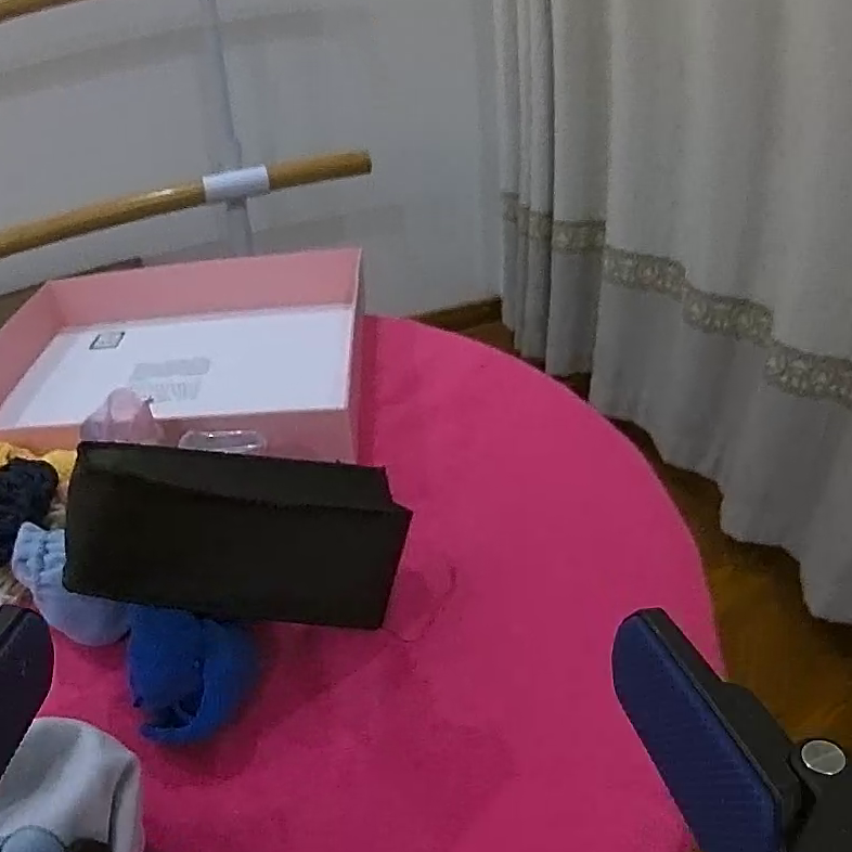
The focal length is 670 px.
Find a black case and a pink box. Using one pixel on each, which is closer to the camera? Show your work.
Black case: pixel (176, 528), depth ≈ 24.0 cm
Pink box: pixel (236, 343), depth ≈ 51.1 cm
Compare the depths: 24.0 < 51.1
Closer: black case
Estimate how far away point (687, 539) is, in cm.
29.6
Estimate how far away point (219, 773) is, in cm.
22.8
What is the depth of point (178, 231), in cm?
155.2
